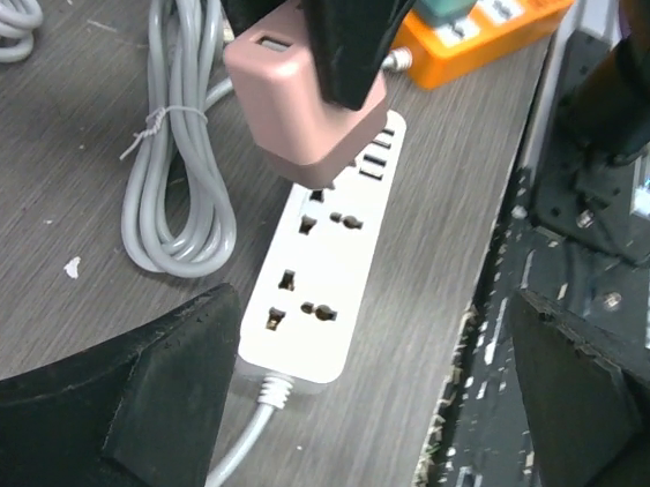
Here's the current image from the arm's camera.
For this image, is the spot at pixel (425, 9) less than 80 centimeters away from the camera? Yes.
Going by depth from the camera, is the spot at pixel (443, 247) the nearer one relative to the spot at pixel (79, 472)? No.
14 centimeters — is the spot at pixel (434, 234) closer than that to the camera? No.
